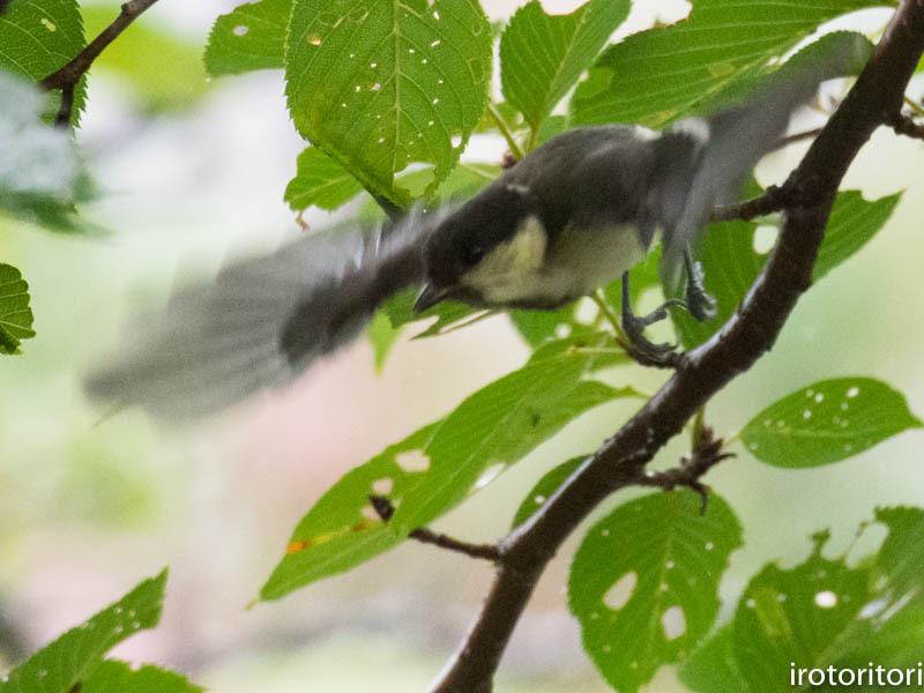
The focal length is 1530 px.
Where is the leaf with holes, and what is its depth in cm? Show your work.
Position in the image: (505, 427)
Edges: (394, 518), (602, 351)
Apparent size = √((602 − 394)² + (518 − 351)²) = 267 px
True size ≈ 5.3 cm
Depth = focal length × true size ÷ apparent size = 1530 × 5.3 ÷ 267 = 30.4 cm
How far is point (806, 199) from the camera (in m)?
0.278
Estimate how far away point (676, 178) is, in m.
0.294
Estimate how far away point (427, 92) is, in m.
0.242
